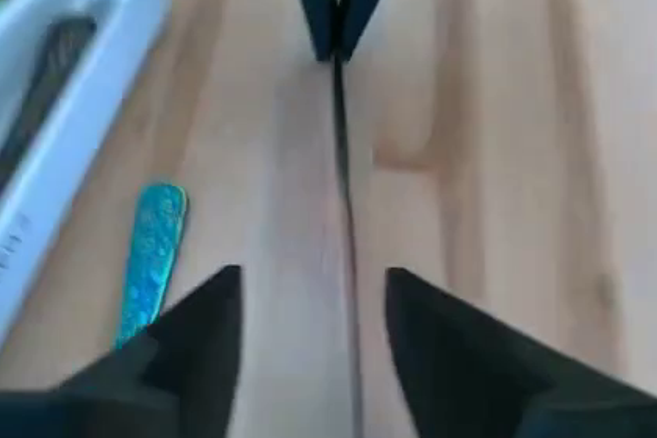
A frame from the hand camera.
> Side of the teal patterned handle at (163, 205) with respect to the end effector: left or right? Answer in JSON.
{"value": "left"}
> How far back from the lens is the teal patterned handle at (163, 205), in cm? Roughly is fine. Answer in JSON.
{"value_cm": 19}
